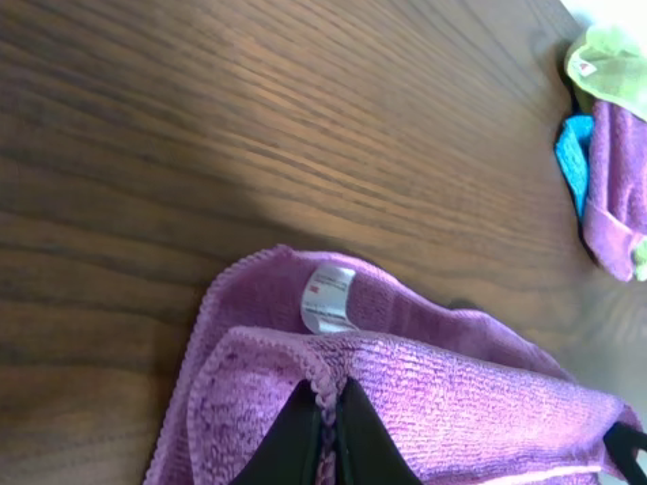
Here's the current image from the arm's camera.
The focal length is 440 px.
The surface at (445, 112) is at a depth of 26 cm.
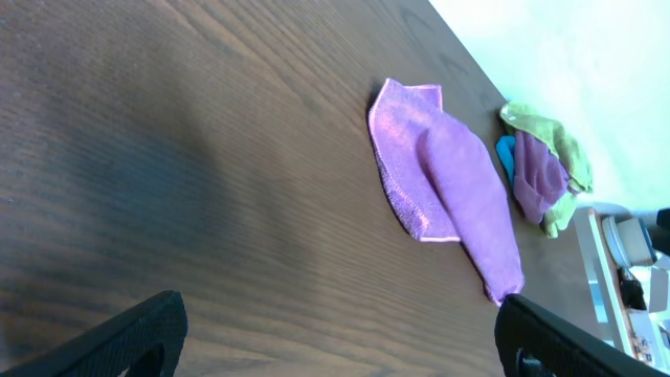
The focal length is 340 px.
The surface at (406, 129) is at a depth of 34 cm.
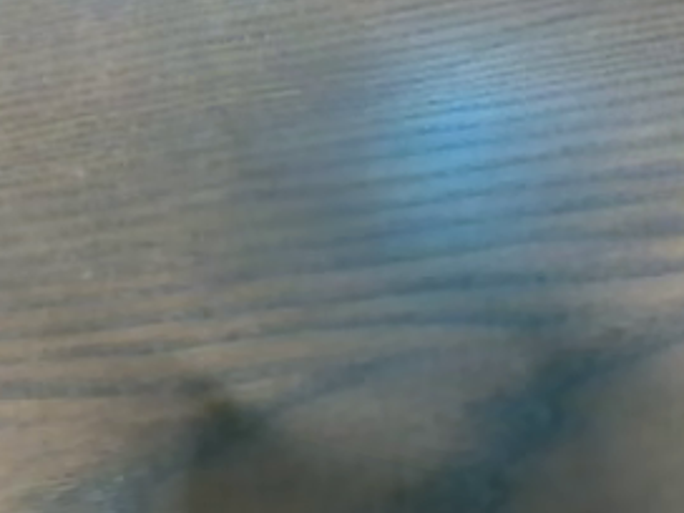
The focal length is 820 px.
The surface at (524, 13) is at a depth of 22 cm.
